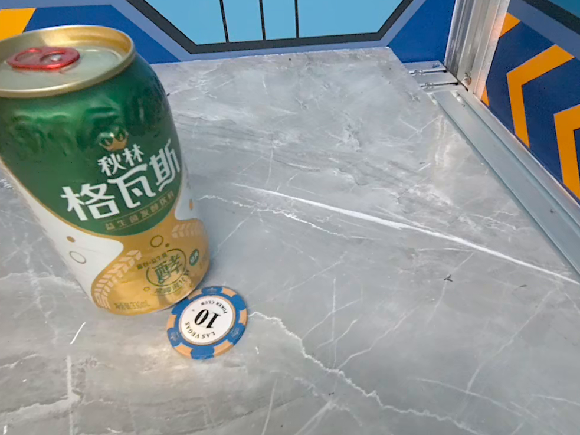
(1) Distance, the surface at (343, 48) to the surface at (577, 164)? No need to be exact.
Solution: ~11 inches
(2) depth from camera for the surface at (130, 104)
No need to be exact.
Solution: ~6 inches
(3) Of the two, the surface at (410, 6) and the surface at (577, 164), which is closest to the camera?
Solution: the surface at (577, 164)
